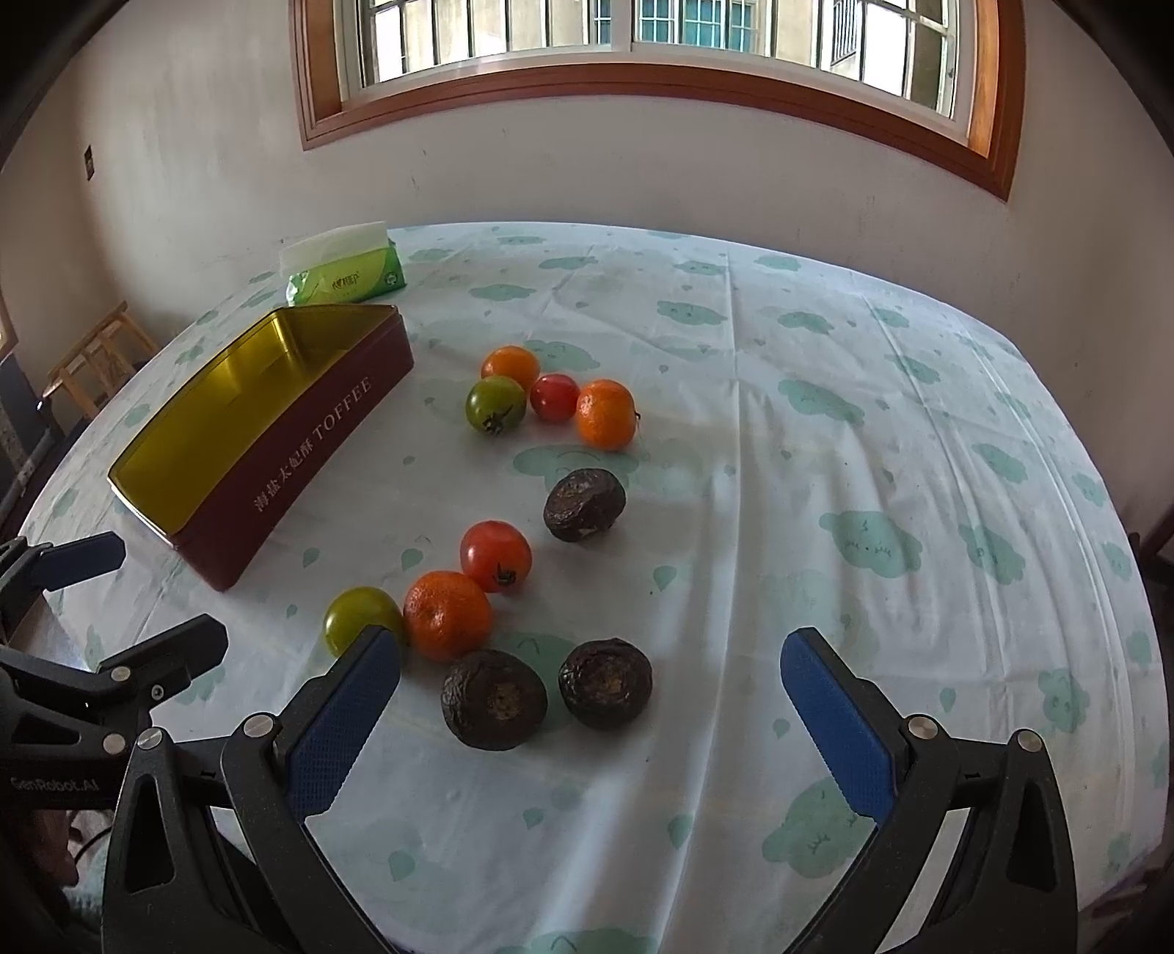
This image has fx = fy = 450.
Query: Suppose a cable pulls the red fruit near (556, 392) and the green tissue pack toward the lens at the same speed. Does the green tissue pack arrive first?
1: no
2: yes
Result: 1
Query: Looking from the camera, where would a wedge on the red fruit near (556, 392) stop it from drifting sideways into the green tissue pack, left or right?
1: right
2: left
Result: 2
Query: Copying the photo's arrangement of the green tissue pack and the red fruit near (556, 392) onto a shelf, which side would the green tissue pack occupy, left or right?
1: right
2: left
Result: 2
Query: If the rule is 'grab the green tissue pack unless it is farther from the camera than the green tomato near (495, 405)', should the green tissue pack be grabbed?
1: yes
2: no
Result: 2
